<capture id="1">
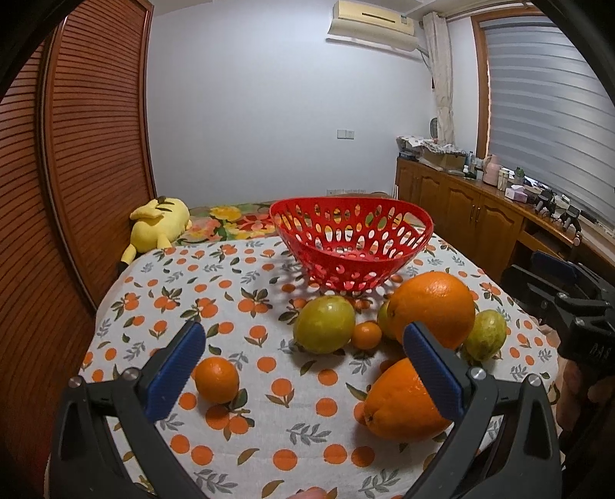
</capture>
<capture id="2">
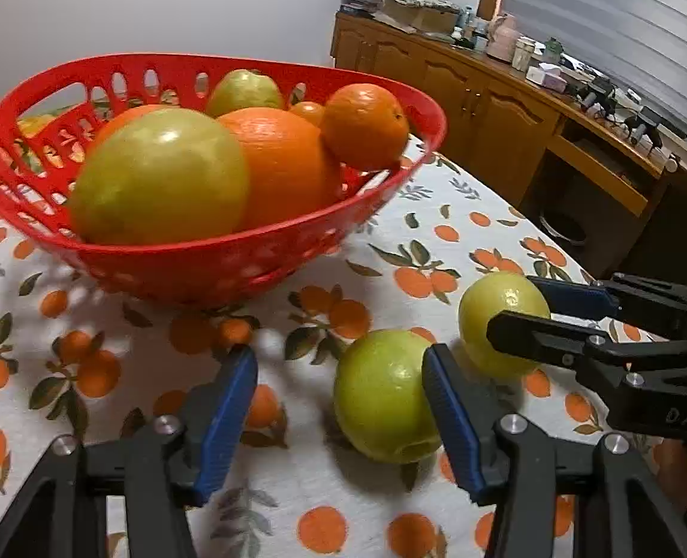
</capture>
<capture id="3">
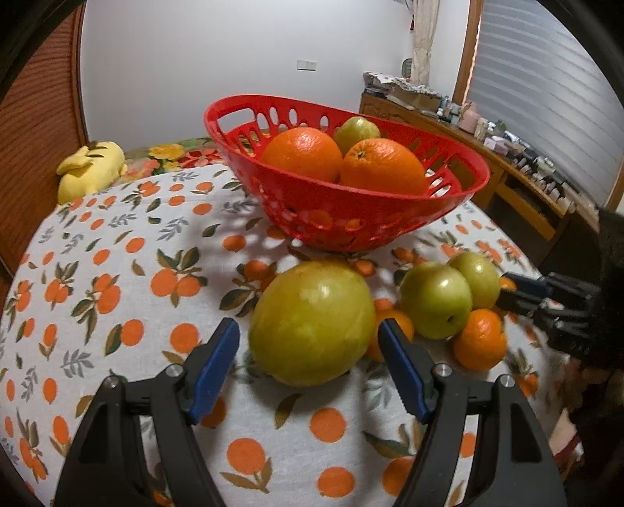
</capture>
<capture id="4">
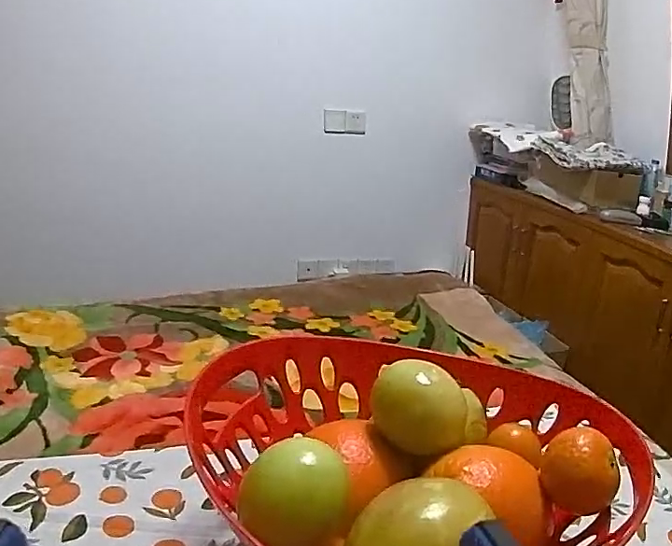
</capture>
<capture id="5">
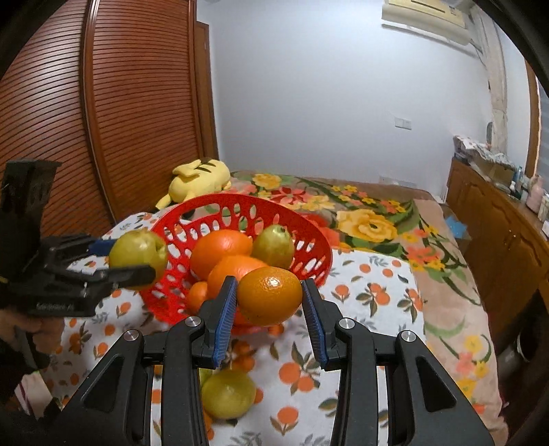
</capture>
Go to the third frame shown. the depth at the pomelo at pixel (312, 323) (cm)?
9.6 centimeters
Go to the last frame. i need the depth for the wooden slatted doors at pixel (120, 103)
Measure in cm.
64.2 centimeters
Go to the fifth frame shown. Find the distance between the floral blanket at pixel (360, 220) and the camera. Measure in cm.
96.8 centimeters
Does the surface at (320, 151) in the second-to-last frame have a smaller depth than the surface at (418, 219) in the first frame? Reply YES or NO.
NO
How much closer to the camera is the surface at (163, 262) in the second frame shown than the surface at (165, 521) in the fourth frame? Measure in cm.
23.1 centimeters
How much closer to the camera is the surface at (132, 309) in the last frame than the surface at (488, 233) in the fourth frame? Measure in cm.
208.7 centimeters
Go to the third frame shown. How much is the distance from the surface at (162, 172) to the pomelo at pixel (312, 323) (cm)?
106.2 centimeters
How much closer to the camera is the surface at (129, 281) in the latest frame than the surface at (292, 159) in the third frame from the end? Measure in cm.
4.9 centimeters
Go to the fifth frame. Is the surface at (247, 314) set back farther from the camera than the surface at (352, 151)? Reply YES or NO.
NO
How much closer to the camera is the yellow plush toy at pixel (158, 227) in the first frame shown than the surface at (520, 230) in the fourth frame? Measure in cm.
129.7 centimeters
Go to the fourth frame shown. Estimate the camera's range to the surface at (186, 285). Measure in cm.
219.4 centimeters
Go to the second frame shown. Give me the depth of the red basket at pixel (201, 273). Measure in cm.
11.1 centimeters
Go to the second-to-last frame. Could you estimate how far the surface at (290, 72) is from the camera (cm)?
208.2 centimeters
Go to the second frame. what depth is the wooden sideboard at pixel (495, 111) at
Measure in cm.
127.0 centimeters
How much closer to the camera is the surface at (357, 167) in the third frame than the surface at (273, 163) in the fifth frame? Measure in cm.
202.7 centimeters
